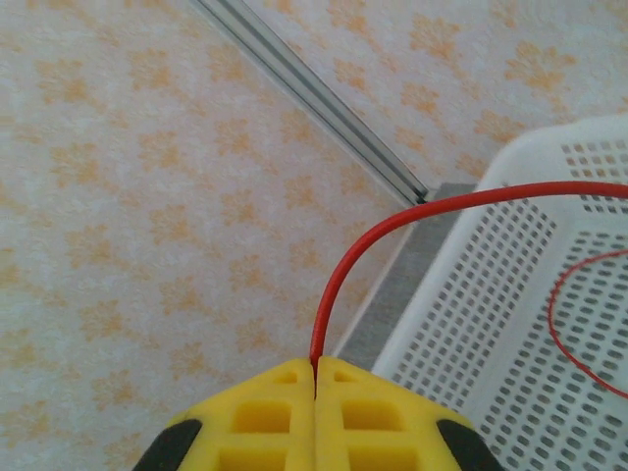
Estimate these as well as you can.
What's the horizontal offset of the white basket at (469, 345) from the tool tip in this view in inches? Digits only. Use signs: + is right.
Answer: 5.5
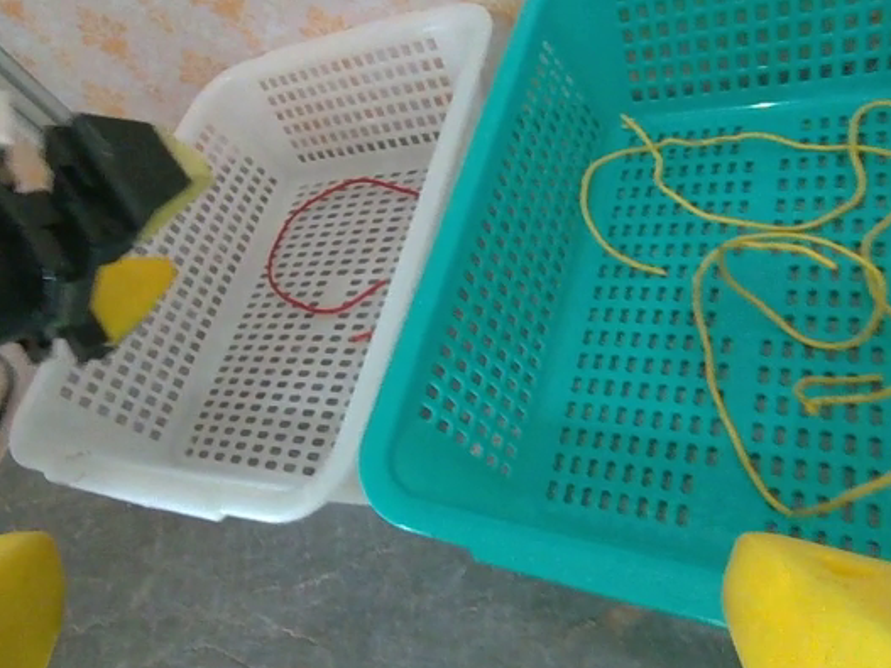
What's the horizontal offset of the white basket at (229, 410) from the tool tip in this view in inches? Digits only. Positive means right.
Answer: -4.6
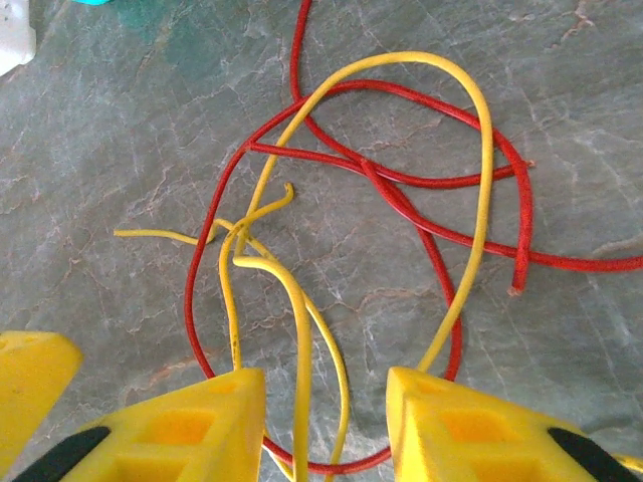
What's the horizontal offset of the white perforated plastic basket at (21, 40) from the tool tip in this view in inches? Digits only. Positive means right.
Answer: -8.3
